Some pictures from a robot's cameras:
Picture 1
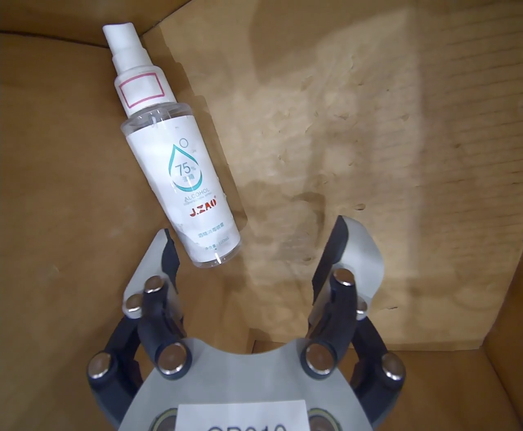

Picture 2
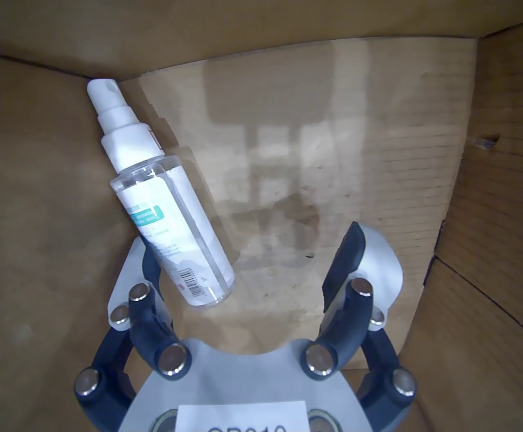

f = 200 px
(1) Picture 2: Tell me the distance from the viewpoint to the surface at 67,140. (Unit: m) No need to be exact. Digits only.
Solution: 0.09
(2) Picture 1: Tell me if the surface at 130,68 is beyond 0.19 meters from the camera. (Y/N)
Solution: N
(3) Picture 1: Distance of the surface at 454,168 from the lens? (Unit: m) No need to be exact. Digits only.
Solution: 0.10
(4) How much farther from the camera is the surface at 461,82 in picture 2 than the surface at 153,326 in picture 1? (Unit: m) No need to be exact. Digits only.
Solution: 0.04
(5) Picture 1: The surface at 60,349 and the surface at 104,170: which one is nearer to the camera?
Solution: surface at 60,349
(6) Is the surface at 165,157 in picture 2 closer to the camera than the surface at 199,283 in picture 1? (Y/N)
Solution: Y
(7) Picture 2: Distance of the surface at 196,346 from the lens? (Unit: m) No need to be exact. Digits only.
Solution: 0.06
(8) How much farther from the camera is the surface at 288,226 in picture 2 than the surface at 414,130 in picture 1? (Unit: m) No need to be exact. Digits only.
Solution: 0.05
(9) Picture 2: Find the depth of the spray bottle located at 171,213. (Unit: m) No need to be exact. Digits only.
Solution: 0.11
